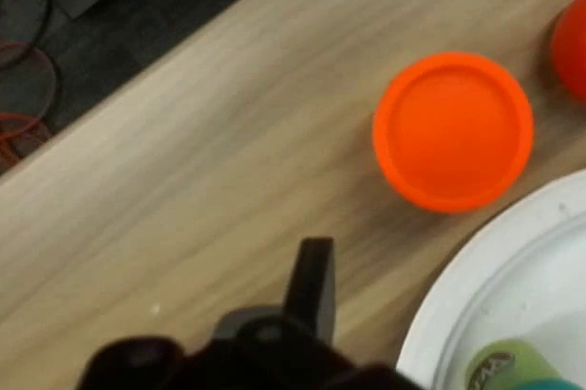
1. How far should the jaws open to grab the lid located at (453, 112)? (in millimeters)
Just about 51 millimeters.
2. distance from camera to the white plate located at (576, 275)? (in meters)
I'd say 0.293 meters.
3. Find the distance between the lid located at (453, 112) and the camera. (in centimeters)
I'd say 22.2 centimeters.
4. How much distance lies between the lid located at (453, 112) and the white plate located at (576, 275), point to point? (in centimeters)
About 11.1 centimeters, straight-line.
